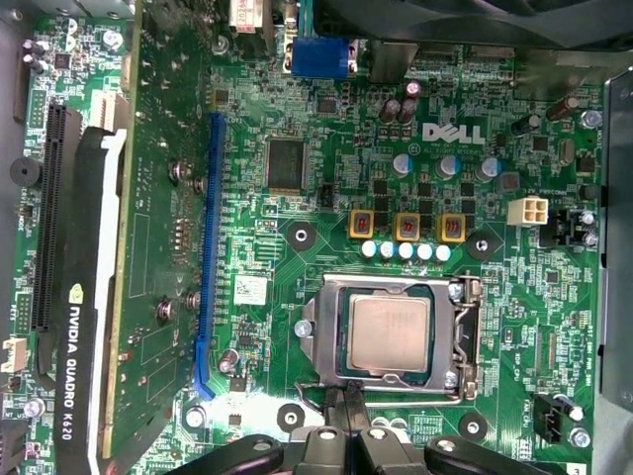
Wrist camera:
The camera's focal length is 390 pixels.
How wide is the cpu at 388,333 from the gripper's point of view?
3.2 cm
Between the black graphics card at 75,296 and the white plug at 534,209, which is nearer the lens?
The black graphics card
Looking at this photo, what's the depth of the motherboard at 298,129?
16.4 cm
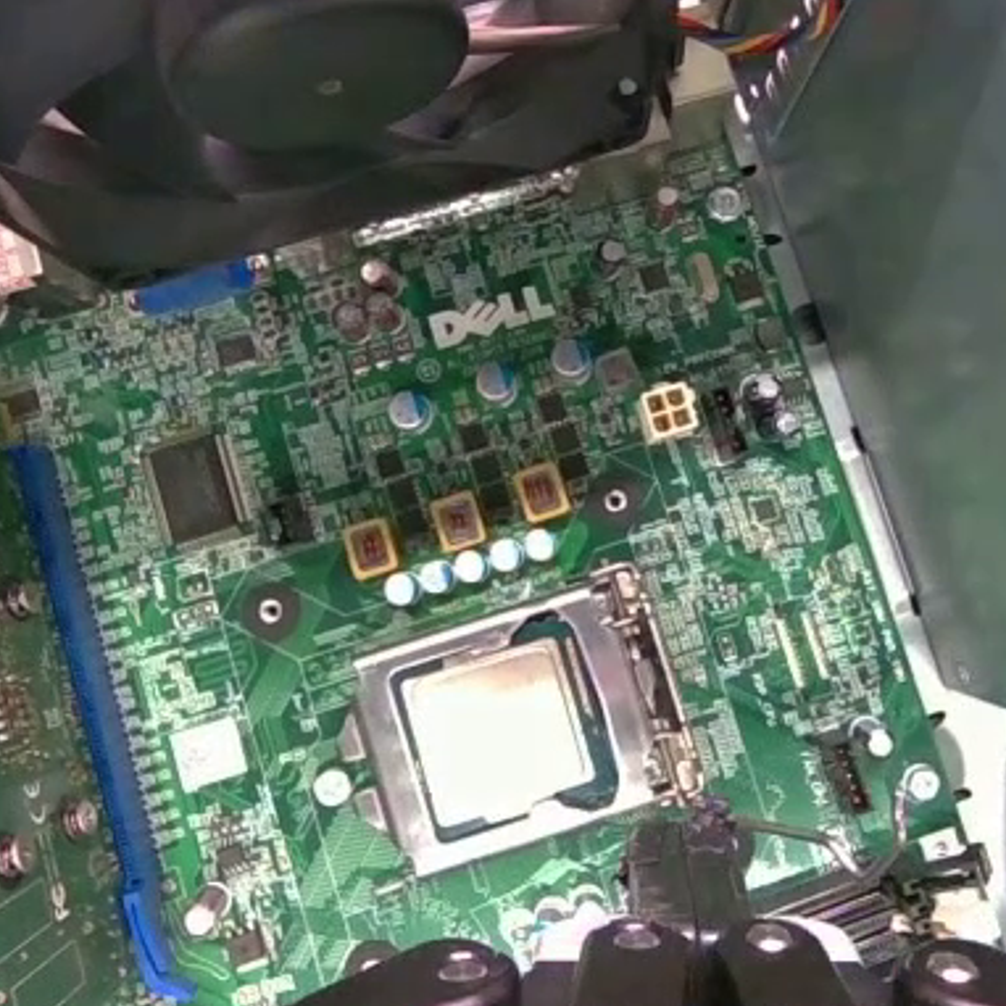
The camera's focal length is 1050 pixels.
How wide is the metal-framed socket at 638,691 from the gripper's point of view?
6.0 cm
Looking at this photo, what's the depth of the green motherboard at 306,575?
21.7 cm
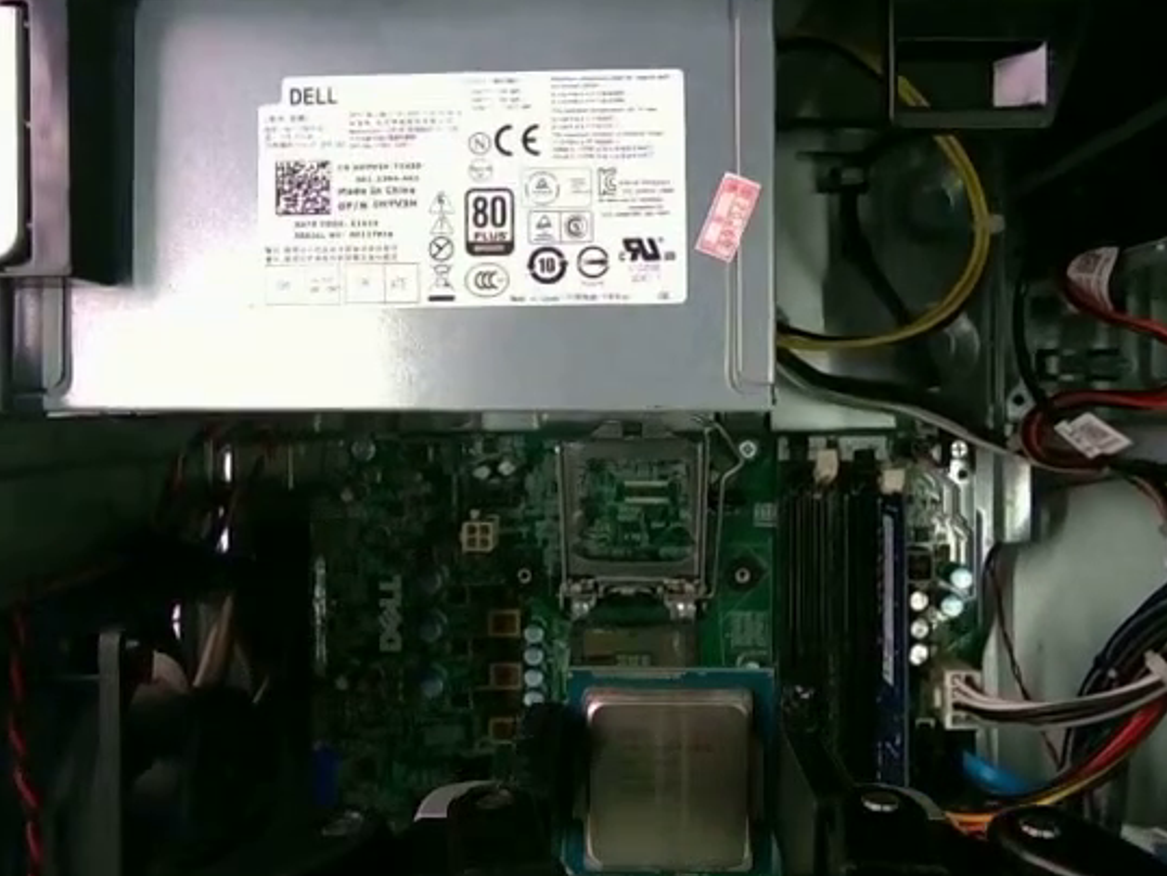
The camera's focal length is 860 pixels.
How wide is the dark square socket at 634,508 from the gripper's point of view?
4.7 cm
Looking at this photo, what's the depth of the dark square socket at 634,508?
29.6 cm
